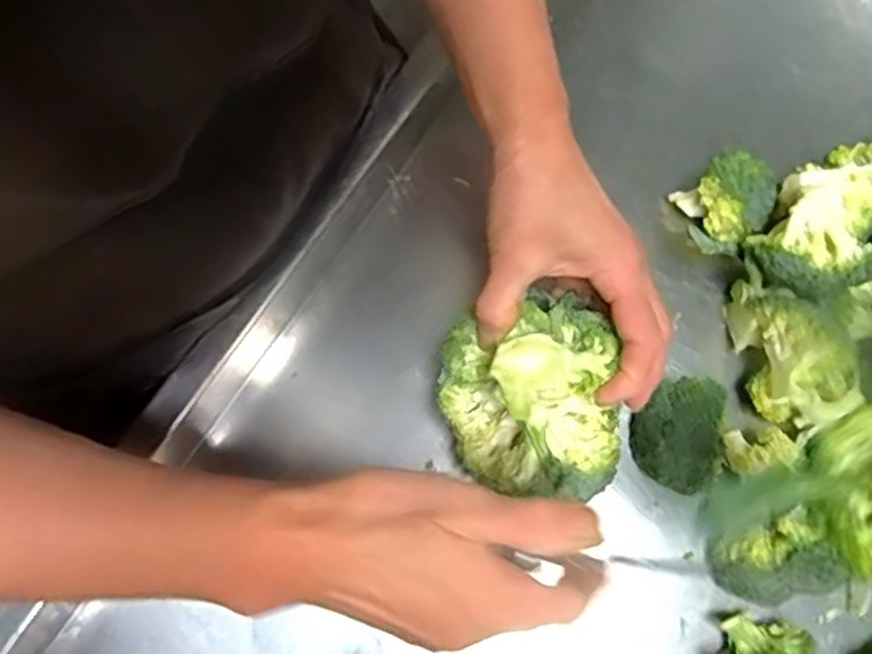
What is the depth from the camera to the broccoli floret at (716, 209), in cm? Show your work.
Opposite edges: (690, 236), (770, 168)
Real size across the line of sight ~ 6.6 cm
Size in the image = sqrt((770 - 690)**2 + (236 - 168)**2) = 105 px
Focal length ~ 750 px
Depth = focal length * real size / size in the image = 750 * 6.6 / 105 = 47.1 cm
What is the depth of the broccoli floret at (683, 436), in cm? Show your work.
Opposite edges: (682, 376), (682, 495)
Real size across the line of sight ~ 7.1 cm
Size in the image = 495 - 376 = 119 px
Depth = focal length * real size / size in the image = 750 * 7.1 / 119 = 44.7 cm
